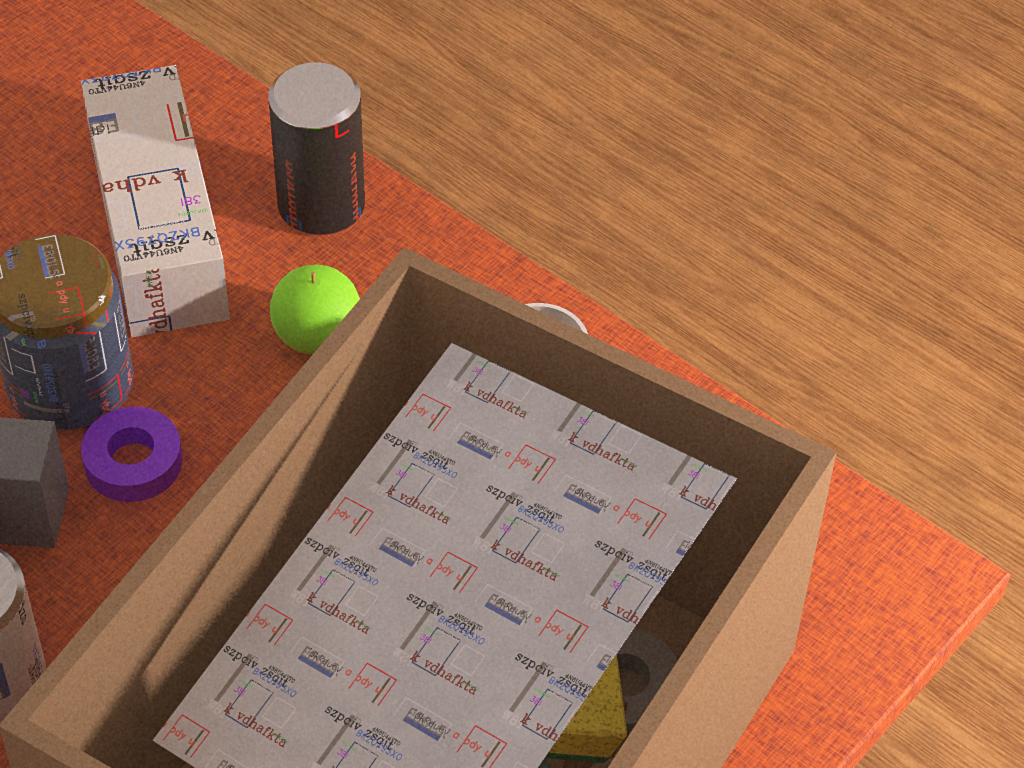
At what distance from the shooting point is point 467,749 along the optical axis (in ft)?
4.26

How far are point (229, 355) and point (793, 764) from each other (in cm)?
50.2

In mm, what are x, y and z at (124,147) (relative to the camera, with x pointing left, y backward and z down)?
(283, -1739, -173)

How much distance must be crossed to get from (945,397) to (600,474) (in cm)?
136.7

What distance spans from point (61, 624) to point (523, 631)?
38.7 centimetres

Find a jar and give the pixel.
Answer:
(62,332)

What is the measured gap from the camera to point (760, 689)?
59.61 inches

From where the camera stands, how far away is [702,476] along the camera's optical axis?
4.420ft

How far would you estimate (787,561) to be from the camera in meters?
1.40

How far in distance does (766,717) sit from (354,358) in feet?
1.17

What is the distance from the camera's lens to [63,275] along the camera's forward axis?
5.254 ft

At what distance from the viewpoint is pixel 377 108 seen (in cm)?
292.3

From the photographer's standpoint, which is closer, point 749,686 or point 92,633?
point 92,633

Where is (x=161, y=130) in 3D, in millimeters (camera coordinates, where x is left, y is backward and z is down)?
(257, -1750, -186)

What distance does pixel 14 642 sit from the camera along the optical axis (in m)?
1.46

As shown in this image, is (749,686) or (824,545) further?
(824,545)

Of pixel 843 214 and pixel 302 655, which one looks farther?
pixel 843 214

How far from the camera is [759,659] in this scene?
1463mm
